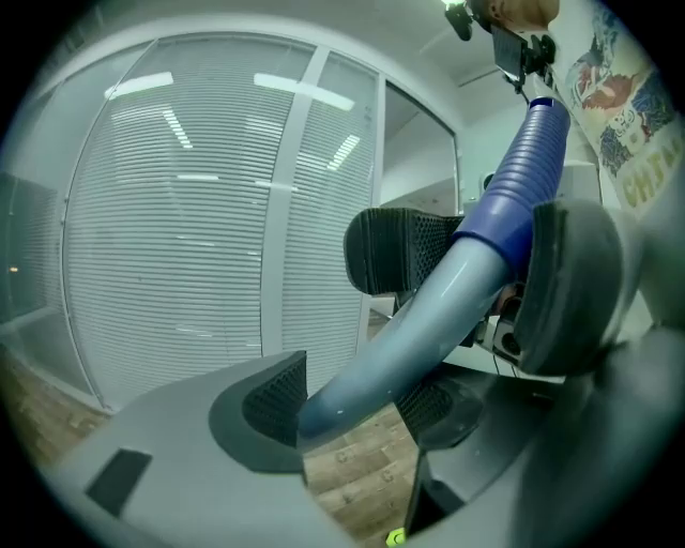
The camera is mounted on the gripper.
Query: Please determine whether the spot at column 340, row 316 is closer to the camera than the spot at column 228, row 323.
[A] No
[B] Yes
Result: [A]
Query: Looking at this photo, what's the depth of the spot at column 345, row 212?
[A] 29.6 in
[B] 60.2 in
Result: [A]
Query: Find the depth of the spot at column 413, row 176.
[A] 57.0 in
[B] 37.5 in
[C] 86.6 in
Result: [C]
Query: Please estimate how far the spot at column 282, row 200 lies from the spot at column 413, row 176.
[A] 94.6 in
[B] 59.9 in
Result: [A]
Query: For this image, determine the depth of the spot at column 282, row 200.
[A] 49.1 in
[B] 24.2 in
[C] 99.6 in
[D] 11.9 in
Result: [B]
